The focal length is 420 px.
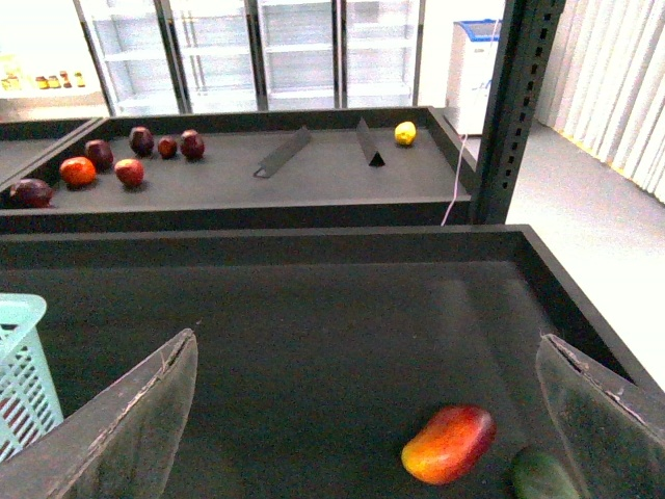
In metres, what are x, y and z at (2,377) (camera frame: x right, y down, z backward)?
(-0.313, 0.117, -0.388)

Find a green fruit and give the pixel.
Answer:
(542, 477)

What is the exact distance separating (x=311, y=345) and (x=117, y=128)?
1.282 metres

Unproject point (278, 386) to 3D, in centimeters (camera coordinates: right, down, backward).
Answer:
(-7.6, 18.5, -57.9)

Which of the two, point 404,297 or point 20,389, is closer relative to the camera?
point 20,389

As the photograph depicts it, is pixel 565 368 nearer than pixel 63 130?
Yes

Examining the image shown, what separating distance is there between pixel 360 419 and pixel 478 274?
39.1 cm

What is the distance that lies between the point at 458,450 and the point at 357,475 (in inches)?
4.53

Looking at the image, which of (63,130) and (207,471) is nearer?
(207,471)

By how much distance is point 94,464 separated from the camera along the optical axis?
6.2cm

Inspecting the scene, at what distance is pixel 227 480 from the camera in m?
0.468

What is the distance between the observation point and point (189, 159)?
51.48 inches

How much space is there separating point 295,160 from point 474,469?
40.16 inches

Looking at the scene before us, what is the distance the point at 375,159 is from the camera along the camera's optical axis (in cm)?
124.8

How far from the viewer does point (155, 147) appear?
55.94 inches

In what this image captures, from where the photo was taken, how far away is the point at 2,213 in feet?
2.925

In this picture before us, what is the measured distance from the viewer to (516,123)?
71.3cm

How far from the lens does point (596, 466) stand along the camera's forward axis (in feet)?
0.265
